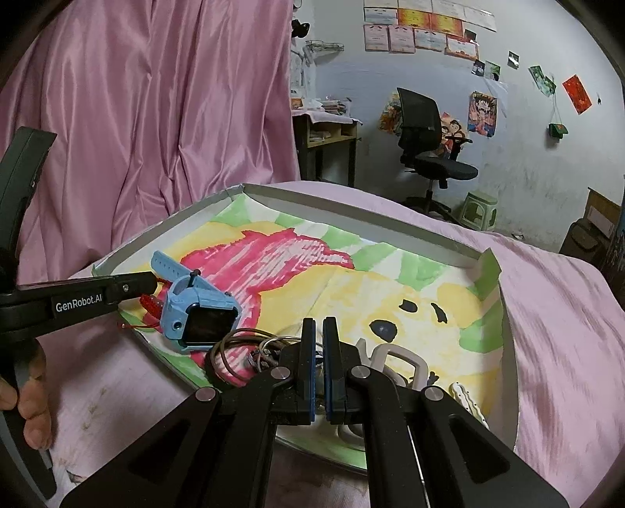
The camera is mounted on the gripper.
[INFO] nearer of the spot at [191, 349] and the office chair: The spot at [191, 349].
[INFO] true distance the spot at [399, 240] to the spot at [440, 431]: 253 millimetres.
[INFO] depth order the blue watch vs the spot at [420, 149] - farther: The spot at [420, 149].
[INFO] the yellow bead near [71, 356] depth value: Not in this picture.
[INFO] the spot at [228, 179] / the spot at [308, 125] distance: 389 millimetres.
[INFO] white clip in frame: 1.
